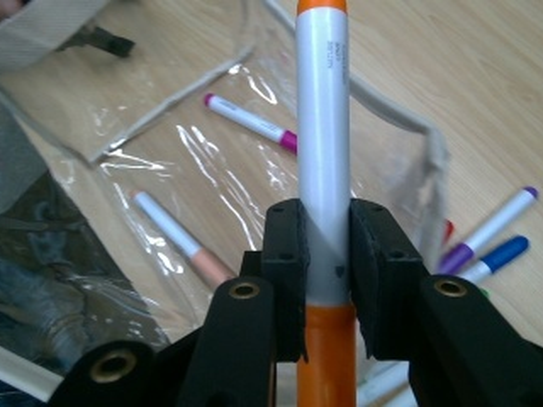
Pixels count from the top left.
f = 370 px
Does this frame include the orange marker? Write 1 for yes and 0 for no.

1

does the point at <190, 211> sit further than 0.1 metres away from the lens
Write 1 for yes and 0 for no.

1

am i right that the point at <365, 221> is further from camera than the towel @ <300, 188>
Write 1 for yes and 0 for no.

I can't see the towel here.

Estimate how far from the lens the point at <128, 263> is. Give it in metres. Reply in plain English.

From where the picture was taken, the point at <128, 263> is about 0.343 metres away.

